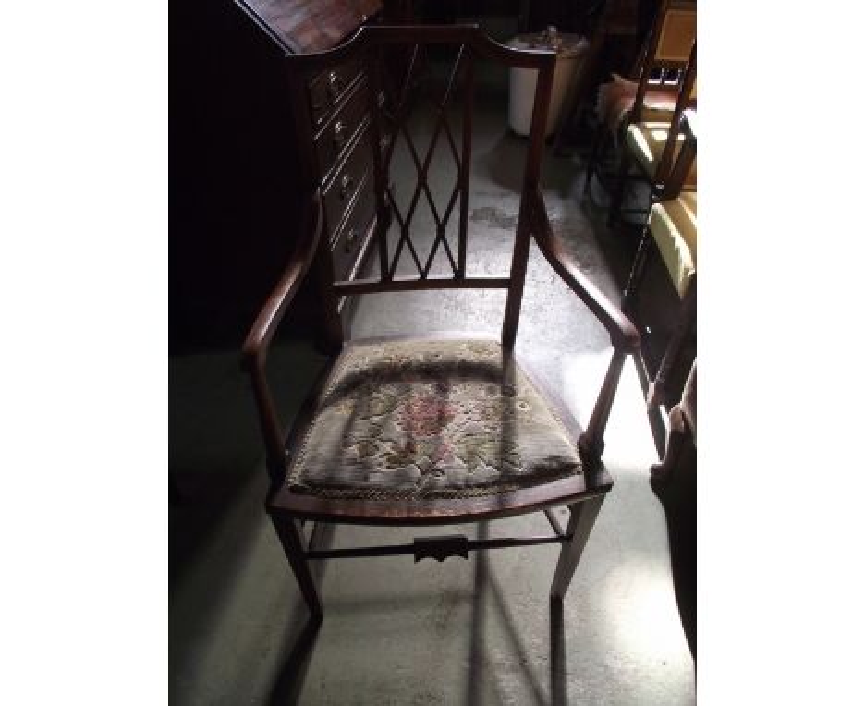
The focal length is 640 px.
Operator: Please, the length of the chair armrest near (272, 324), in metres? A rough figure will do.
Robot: 0.41 metres.
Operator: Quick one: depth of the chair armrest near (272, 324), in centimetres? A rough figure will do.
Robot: 87 centimetres.
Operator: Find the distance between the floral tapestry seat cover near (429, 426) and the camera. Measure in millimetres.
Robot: 989 millimetres.
